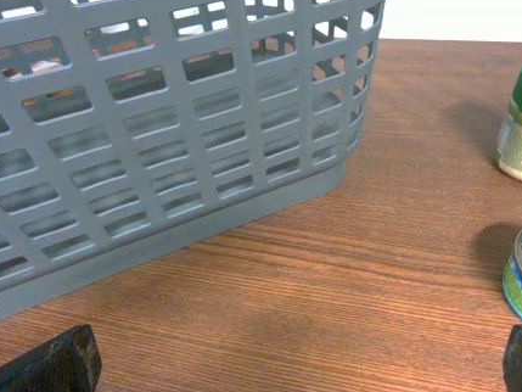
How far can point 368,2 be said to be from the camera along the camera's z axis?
0.208 m

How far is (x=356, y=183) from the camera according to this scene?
340 mm

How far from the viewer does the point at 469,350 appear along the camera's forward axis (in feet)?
0.717

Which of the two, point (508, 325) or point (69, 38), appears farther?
point (508, 325)

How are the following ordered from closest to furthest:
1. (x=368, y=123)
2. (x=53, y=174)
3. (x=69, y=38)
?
(x=69, y=38)
(x=53, y=174)
(x=368, y=123)

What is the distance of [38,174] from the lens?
21.3 centimetres

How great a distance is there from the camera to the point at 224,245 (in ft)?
1.011

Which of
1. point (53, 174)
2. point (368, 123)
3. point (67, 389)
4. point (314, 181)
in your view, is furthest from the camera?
point (368, 123)

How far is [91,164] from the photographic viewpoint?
220 millimetres

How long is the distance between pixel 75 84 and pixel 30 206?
7.8 centimetres

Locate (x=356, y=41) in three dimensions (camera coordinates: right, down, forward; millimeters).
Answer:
(55, -88, 222)

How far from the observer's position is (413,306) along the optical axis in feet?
0.807

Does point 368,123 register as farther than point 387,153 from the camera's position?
Yes

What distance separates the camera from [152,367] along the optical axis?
24.4cm

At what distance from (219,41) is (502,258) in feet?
0.769

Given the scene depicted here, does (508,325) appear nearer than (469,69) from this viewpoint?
Yes

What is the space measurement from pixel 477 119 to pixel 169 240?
0.322m

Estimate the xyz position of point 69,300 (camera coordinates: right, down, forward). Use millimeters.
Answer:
(-133, 74, 290)

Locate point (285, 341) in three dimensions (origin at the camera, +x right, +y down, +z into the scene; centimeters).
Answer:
(1.6, 9.0, 24.3)

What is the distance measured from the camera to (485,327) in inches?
8.97

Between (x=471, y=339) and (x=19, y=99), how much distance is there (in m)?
0.269

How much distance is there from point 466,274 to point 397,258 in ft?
0.156

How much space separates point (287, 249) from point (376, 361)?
0.103 m
